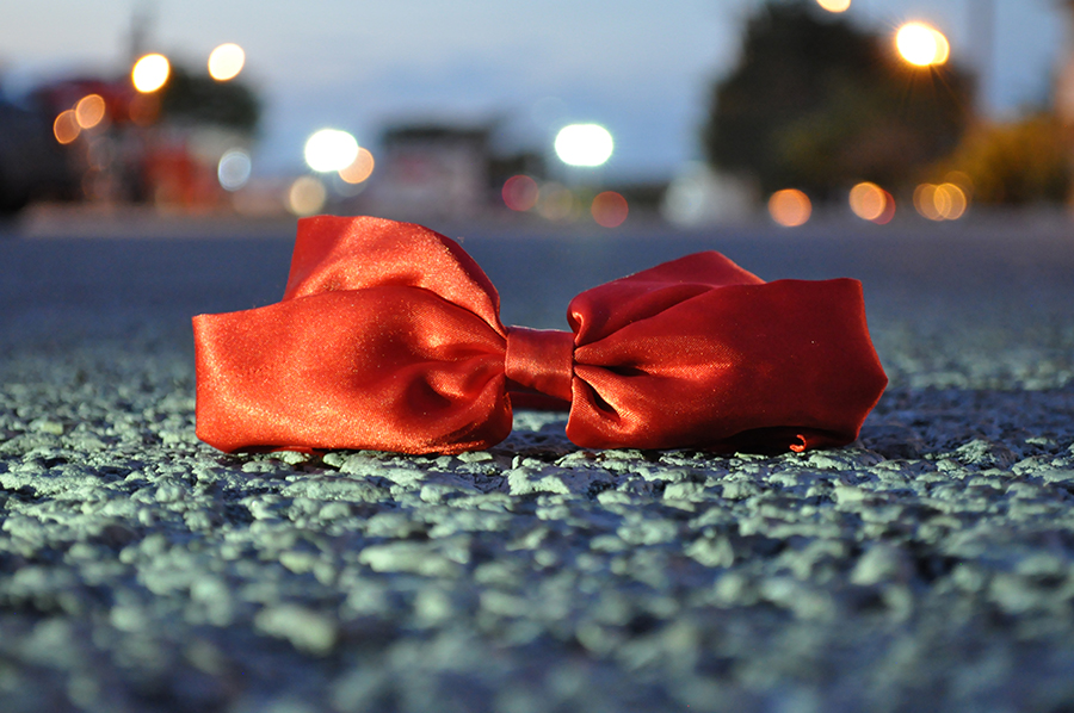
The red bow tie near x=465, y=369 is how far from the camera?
about 259 millimetres

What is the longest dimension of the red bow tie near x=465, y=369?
about 118 millimetres

